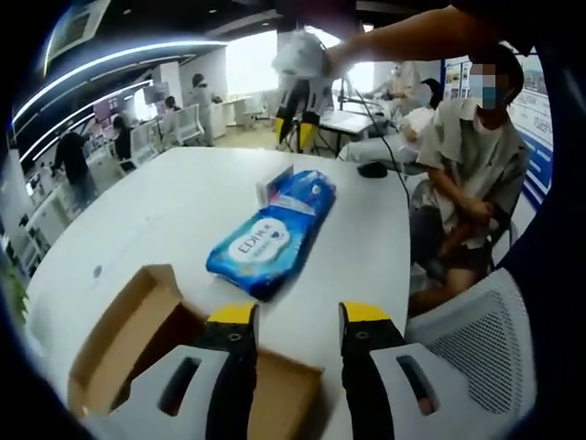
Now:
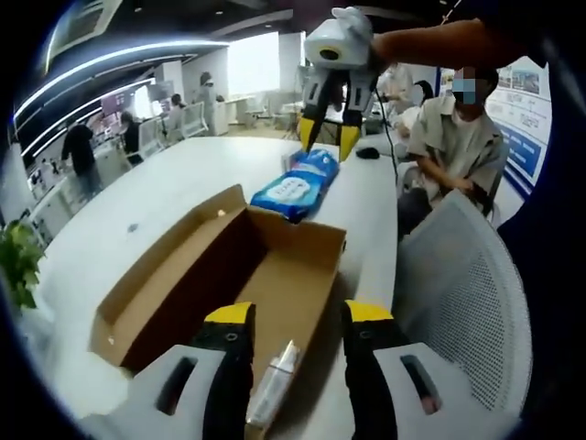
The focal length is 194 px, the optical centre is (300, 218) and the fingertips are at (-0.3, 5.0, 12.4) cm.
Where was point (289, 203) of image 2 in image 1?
[257, 270]
